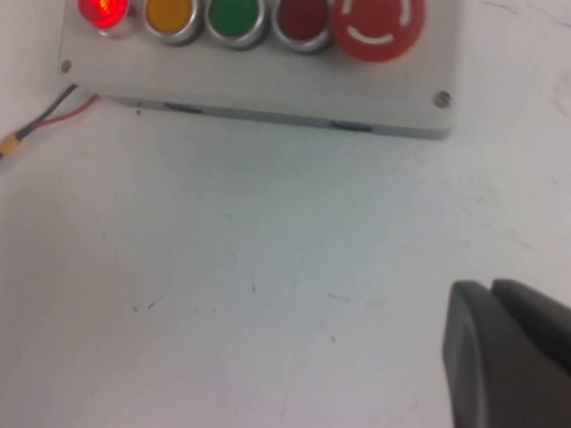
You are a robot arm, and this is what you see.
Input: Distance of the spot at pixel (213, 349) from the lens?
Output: 13.2 inches.
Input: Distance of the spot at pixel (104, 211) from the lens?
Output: 14.0 inches.
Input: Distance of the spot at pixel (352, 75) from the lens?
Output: 10.0 inches.
